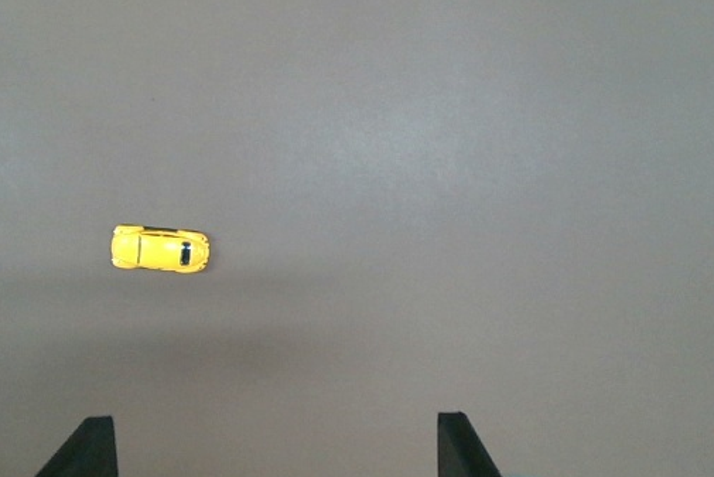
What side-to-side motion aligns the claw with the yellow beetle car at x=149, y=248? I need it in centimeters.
16.0 cm left

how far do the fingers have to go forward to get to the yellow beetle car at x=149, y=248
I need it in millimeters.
~416 mm

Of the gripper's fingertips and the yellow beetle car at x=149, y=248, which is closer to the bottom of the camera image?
the gripper's fingertips

